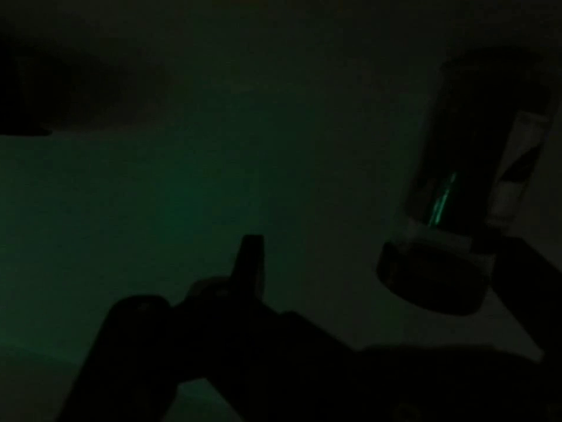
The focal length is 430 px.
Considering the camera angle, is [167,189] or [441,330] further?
[167,189]

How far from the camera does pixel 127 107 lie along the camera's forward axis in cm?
31.5

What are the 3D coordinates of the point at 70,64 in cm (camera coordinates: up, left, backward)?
(10.5, 15.1, -31.6)

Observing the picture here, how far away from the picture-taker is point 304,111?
278 mm

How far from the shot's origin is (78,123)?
0.328m

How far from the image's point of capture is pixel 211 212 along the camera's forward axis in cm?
30.6

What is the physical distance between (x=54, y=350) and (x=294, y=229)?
0.229 m

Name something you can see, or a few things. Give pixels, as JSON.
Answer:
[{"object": "bottle", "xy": [466, 170]}]

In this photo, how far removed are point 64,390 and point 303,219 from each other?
0.220 meters

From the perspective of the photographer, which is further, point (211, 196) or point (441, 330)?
point (211, 196)

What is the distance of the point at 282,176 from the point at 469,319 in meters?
0.149

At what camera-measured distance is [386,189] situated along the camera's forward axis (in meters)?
0.269

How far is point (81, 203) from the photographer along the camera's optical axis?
0.337 meters

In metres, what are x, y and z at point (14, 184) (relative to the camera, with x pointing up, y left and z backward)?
(0.021, 0.212, -0.354)

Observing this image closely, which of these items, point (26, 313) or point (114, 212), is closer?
point (114, 212)

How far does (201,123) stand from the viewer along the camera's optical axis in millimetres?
300

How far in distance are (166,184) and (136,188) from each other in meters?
0.025

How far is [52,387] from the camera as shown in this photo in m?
0.330
